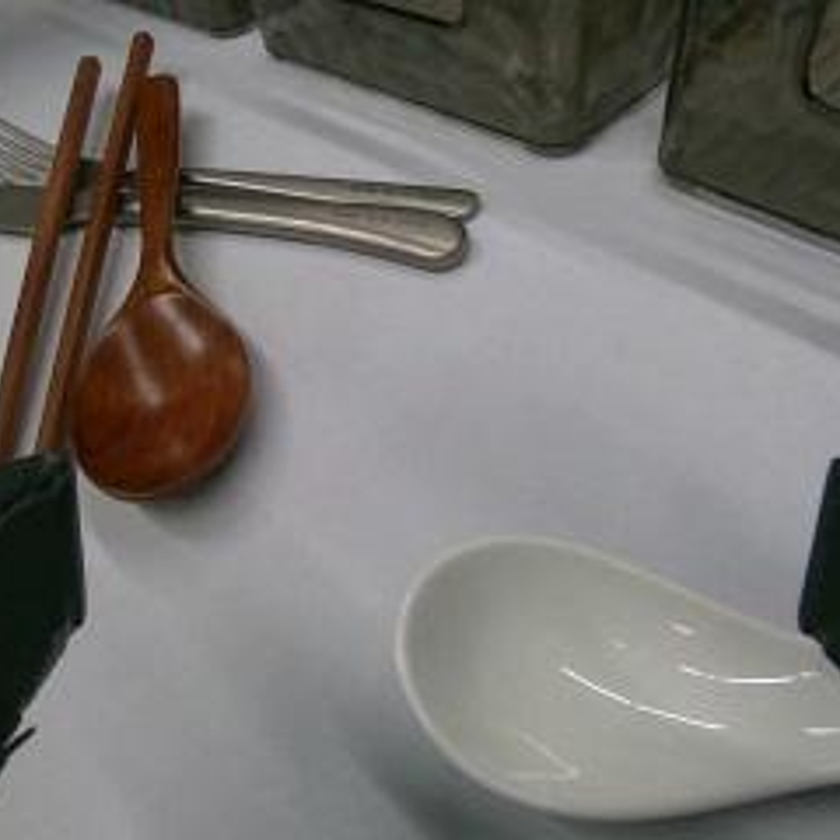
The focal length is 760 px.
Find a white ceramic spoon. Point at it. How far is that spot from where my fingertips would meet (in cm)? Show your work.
Where the fingertips would meet: pixel (423, 465), depth: about 11.2 cm
White ceramic spoon: pixel (614, 698), depth: about 11.8 cm
Forward = object depth - fingertip depth = 11.8 - 11.2 = 0.6 cm
Right of the fingertips: about 3.0 cm
Down from the fingertips: about 3.7 cm
Total distance = sqrt(forward^2 + right^2 + down^2) = sqrt(0.6^2 + 3.0^2 + 3.7^2) = 4.8 cm
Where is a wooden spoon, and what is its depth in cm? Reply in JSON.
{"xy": [166, 376], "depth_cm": 17.1}
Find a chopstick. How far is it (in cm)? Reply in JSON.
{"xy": [138, 54], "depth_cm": 28.7}
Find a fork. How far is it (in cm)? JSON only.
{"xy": [12, 152], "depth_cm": 28.4}
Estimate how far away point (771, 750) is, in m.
0.11
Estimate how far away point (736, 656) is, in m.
0.12
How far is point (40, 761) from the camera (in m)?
0.13
